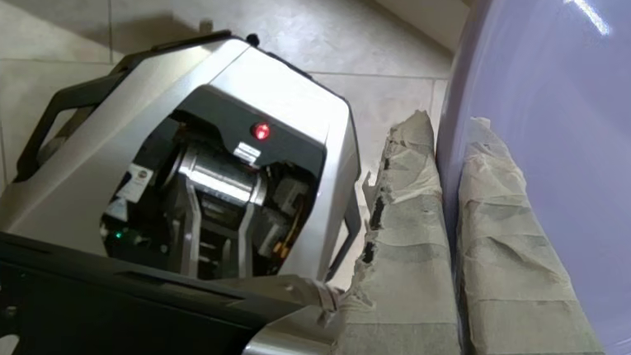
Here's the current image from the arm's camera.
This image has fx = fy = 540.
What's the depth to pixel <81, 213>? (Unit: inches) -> approximately 34.9 in
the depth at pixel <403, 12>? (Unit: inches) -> approximately 43.5 in
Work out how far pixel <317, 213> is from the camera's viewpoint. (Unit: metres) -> approximately 0.977 m
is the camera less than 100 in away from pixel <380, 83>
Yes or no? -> yes
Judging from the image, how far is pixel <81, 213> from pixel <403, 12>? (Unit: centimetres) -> approximately 70.4 cm
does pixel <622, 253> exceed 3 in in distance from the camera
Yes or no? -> yes
